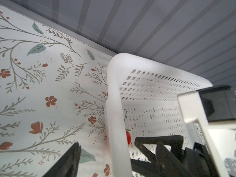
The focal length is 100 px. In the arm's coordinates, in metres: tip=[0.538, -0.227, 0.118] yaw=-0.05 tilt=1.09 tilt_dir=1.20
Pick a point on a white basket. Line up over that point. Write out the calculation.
White basket: pixel (116, 95)
Going straight down, the gripper lands at: (87, 150)
Error right in the image ≈ -0.009 m (as if seen from straight overhead; perspective puts the point's pixel right of the landing spot)
Error up in the image ≈ 0.043 m
Image right, in the arm's axes = (cos(yaw), sin(yaw)) = (cos(-0.05), sin(-0.05)) = (0.999, -0.050)
Image up, in the arm's axes = (-sin(yaw), cos(yaw)) = (0.050, 0.999)
Move = error right × image right + error up × image up = -0.009 × (0.999, -0.050) + 0.043 × (0.050, 0.999) = (-0.007, 0.043) m
Goal = tip + move = (0.538, -0.227) + (-0.007, 0.043) = (0.531, -0.184) m
Length of the move = √((-0.007)² + 0.043²) = 0.044 m
Lined up to begin with (within 0.02 m)? 0.044 ≥ 0.02, so no
